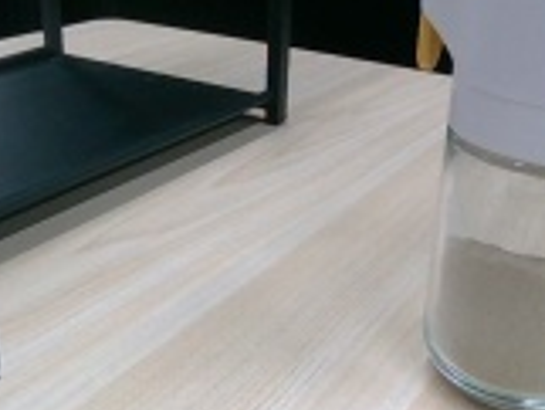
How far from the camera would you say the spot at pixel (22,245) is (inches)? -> 10.7 in
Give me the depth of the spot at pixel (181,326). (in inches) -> 8.9 in
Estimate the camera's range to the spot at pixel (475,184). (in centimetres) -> 17.0 cm
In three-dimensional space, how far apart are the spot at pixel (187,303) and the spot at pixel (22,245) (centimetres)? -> 7.5 cm
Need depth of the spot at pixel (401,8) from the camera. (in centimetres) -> 102.3 cm
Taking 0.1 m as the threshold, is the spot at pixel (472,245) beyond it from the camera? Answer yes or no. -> yes
